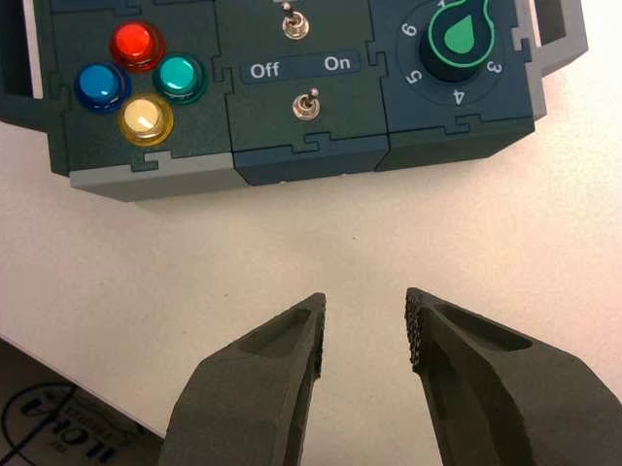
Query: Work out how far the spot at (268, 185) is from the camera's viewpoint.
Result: That's 0.349 m.
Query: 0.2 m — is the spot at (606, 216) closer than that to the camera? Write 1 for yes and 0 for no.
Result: 0
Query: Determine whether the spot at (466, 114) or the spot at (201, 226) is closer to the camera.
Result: The spot at (466, 114) is in front.
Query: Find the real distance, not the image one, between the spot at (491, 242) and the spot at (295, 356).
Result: Somewhere around 0.305 m.
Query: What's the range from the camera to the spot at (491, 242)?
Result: Somewhere near 0.346 m.
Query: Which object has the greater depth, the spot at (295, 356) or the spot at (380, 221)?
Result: The spot at (380, 221) lies farther out.
